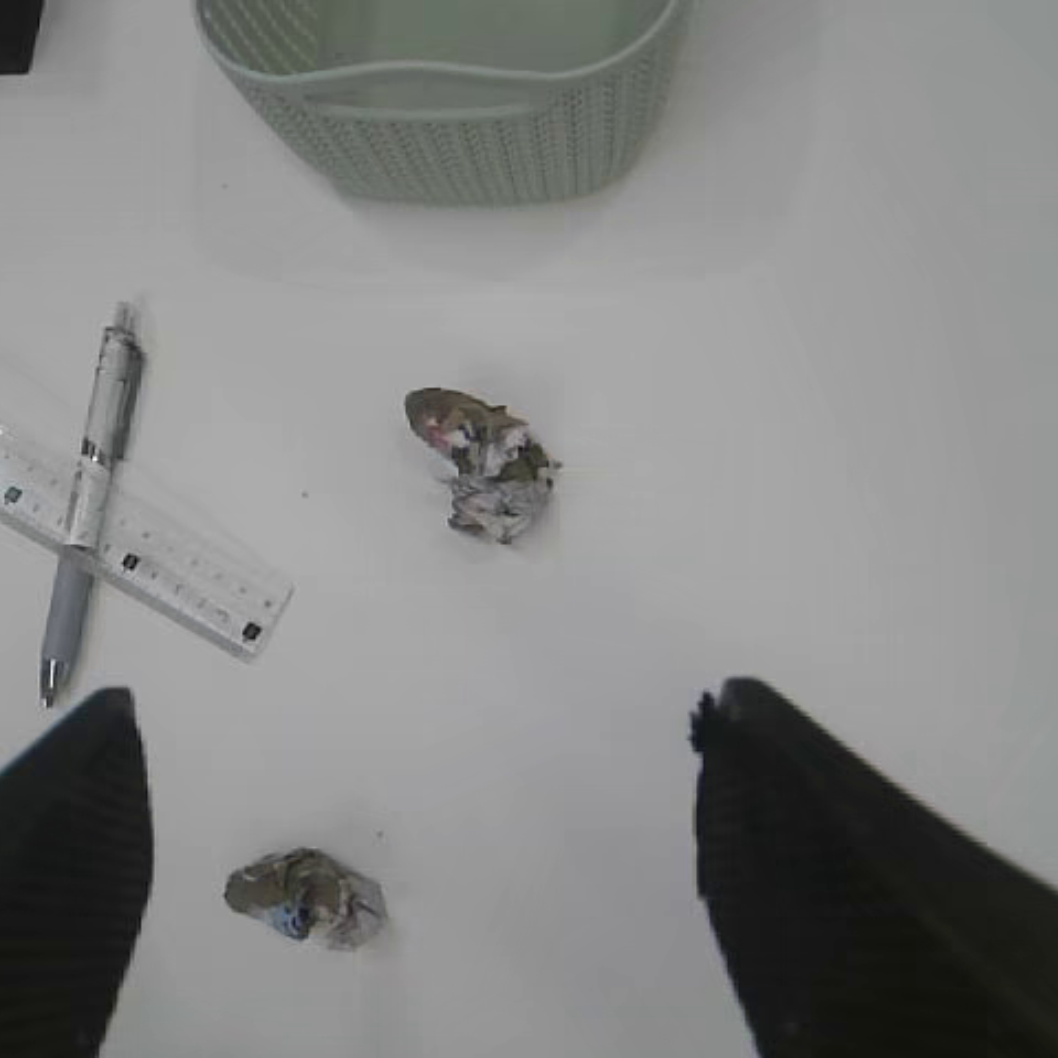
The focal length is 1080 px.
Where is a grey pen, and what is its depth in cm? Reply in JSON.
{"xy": [122, 358], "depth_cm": 40.2}
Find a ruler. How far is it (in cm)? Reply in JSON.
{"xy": [199, 583], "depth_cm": 37.8}
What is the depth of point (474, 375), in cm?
38.1
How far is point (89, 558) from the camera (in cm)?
38.3
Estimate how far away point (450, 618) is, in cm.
36.0
